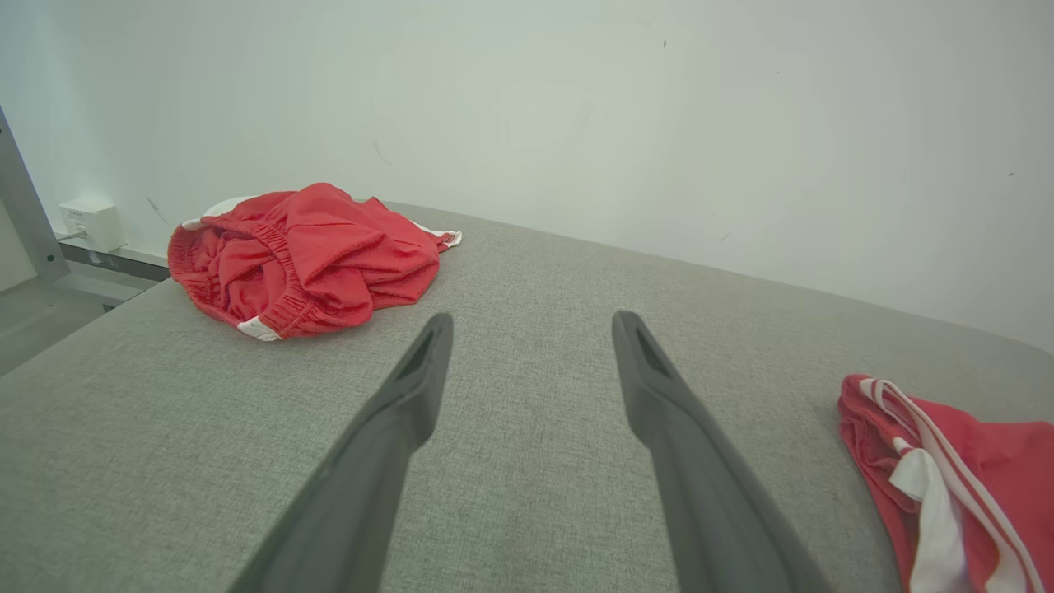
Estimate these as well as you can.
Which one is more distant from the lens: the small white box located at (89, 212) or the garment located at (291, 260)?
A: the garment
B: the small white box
B
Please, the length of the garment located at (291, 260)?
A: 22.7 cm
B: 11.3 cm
A
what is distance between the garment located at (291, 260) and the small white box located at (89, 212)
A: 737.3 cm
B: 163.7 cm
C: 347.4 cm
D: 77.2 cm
D
